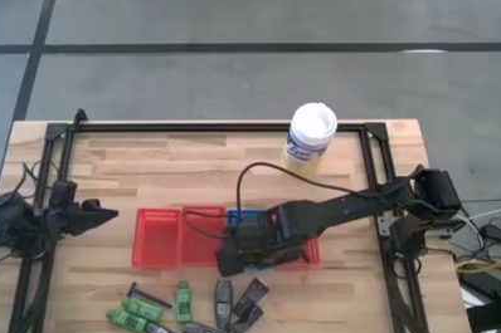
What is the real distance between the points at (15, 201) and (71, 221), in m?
0.11
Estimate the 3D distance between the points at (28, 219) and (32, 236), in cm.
12.5
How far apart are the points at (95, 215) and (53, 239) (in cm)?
9.1
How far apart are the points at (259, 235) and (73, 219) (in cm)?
37.0
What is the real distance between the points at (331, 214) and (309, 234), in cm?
5.2
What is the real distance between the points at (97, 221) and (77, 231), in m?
0.04
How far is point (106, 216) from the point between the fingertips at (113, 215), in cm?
2.8
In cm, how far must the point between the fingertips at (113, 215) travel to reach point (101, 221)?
3.5
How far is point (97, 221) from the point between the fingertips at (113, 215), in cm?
4.0
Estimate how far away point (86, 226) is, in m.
0.81
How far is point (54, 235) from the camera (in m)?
0.76
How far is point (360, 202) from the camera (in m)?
0.67
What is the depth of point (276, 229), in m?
0.77
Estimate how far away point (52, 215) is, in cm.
76.1
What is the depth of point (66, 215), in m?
0.80
